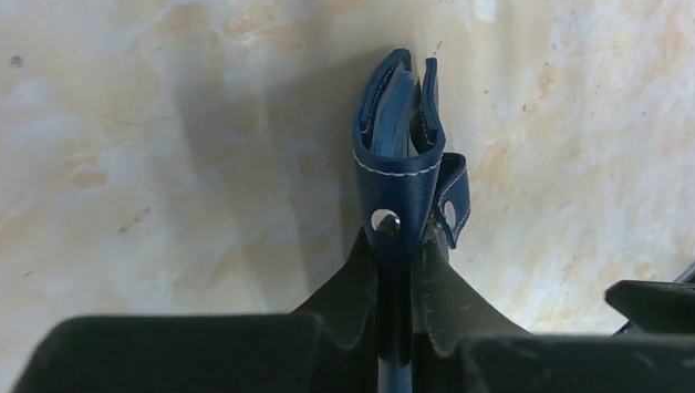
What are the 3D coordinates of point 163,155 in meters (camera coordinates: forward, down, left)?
(0.130, -0.011, 0.048)

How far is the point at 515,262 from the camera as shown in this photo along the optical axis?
0.787ft

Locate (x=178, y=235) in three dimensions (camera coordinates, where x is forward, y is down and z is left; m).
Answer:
(0.140, 0.011, 0.046)

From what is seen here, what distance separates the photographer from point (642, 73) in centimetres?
25.8

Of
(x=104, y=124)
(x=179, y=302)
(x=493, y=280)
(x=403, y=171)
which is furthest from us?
(x=493, y=280)

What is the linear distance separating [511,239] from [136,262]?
0.17 meters

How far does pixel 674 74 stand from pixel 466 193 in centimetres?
21.4

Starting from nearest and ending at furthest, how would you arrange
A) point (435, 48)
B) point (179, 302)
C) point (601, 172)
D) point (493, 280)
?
point (179, 302)
point (435, 48)
point (493, 280)
point (601, 172)

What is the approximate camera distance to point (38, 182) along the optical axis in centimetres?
11.7

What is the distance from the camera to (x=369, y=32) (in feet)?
0.50

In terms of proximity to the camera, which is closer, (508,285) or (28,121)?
(28,121)

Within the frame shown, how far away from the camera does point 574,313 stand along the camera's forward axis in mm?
297

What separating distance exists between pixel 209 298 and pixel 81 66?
0.07 metres

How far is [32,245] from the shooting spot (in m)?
0.12

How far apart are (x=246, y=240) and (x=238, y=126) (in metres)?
0.04

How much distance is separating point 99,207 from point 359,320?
81 millimetres

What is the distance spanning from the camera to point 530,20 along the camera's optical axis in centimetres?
19.3

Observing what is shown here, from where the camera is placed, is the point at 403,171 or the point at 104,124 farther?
the point at 104,124

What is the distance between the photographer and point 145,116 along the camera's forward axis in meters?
0.12

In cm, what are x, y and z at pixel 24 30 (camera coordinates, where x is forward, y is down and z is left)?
(10.7, -3.5, 6.8)

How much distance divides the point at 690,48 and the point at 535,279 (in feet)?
0.62

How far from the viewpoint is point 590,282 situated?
0.974 feet

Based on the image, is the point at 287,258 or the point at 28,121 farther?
the point at 287,258
